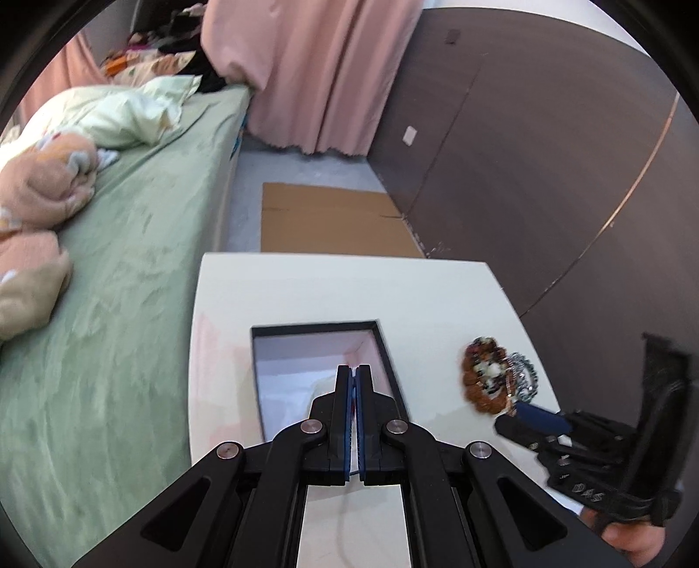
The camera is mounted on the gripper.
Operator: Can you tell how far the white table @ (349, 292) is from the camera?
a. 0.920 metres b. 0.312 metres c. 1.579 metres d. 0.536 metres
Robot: b
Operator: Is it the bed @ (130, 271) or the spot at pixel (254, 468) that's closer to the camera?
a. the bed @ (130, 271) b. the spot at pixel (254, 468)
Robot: b
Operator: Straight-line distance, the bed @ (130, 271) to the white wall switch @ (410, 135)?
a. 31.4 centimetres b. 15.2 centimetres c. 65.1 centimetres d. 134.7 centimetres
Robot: d
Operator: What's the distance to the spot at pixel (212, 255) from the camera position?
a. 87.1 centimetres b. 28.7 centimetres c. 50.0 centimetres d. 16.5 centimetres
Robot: b
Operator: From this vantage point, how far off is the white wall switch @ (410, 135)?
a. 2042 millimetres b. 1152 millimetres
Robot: b
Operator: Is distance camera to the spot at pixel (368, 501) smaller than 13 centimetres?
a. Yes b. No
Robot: b
